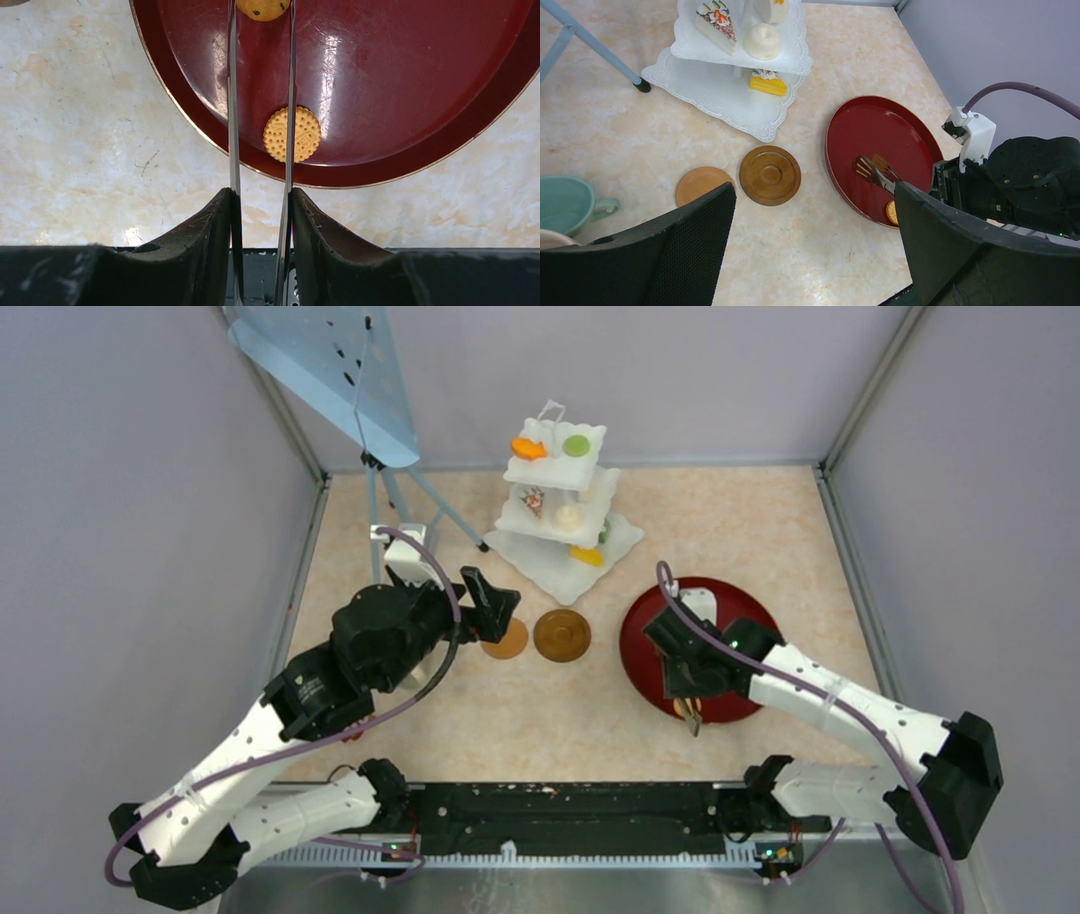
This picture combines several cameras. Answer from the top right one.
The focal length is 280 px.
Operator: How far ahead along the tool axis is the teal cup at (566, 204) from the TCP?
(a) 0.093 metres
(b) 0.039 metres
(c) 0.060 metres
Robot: a
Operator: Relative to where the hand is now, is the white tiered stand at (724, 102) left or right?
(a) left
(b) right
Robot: a
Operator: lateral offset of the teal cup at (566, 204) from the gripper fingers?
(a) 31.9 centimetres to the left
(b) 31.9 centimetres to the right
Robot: a
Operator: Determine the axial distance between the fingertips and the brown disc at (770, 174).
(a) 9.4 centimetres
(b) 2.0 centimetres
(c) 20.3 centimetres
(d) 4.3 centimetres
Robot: c
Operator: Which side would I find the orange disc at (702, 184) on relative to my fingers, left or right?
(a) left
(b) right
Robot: a
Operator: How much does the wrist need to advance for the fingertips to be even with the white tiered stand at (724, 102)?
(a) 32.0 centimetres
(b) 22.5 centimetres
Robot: a
